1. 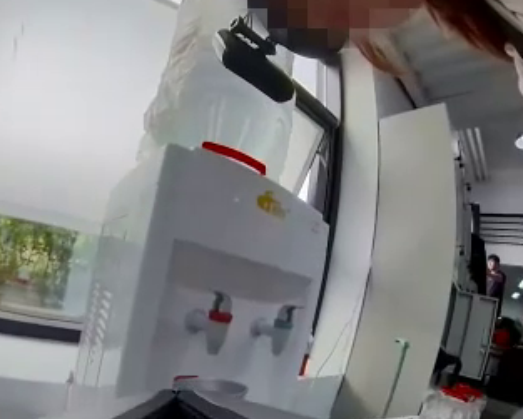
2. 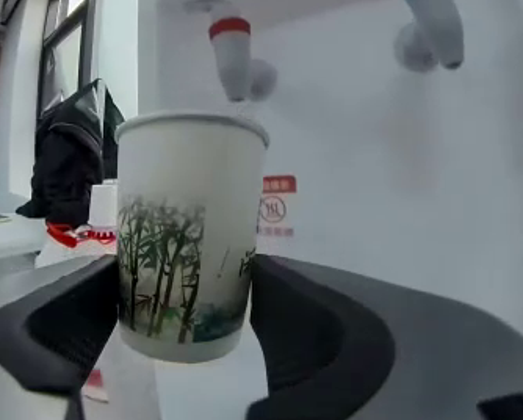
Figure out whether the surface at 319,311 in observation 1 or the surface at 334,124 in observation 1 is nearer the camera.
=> The surface at 319,311 in observation 1
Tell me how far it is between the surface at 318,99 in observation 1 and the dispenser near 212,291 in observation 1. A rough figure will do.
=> 185 cm
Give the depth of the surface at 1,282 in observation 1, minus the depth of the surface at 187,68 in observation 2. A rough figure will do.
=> 39 cm
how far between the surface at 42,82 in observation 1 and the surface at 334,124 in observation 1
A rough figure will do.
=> 167 cm
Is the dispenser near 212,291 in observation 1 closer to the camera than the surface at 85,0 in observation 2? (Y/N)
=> Y
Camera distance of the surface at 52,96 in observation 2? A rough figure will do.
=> 143 cm
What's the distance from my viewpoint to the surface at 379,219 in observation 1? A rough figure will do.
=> 145 cm
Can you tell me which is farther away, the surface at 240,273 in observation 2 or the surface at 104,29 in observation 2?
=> The surface at 104,29 in observation 2
